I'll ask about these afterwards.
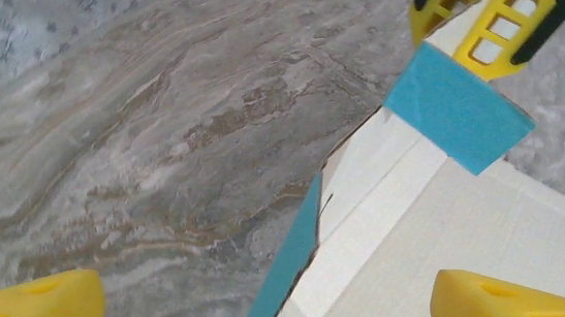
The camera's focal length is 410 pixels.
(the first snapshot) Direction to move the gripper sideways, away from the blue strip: left.
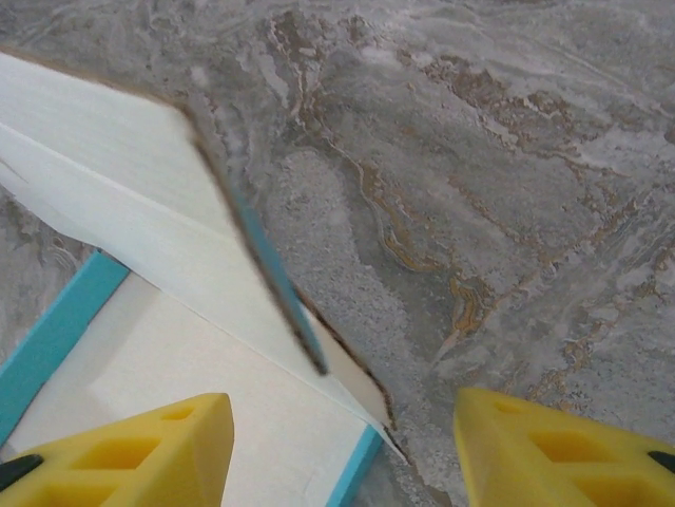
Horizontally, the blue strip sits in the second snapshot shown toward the left.
